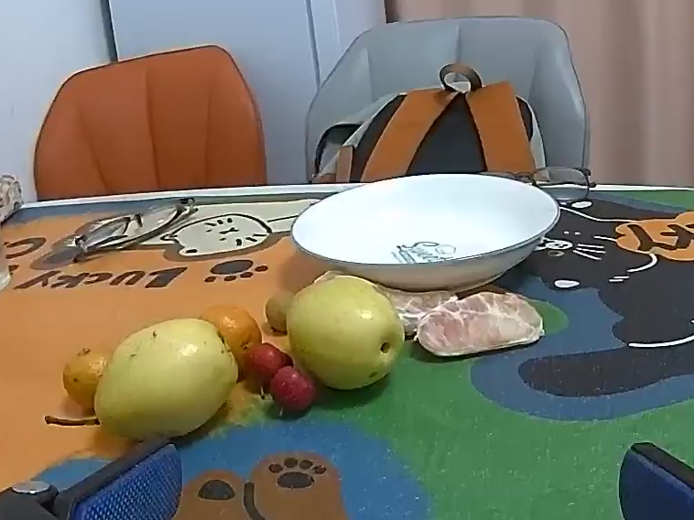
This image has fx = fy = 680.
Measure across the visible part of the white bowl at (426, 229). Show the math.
Actual span ≈ 19.5 cm
Opposite edges: (291, 232), (547, 232)
Span in pixels = 547 − 291 = 256 px
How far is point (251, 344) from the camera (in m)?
0.395
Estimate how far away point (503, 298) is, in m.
0.419
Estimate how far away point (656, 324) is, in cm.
41.2
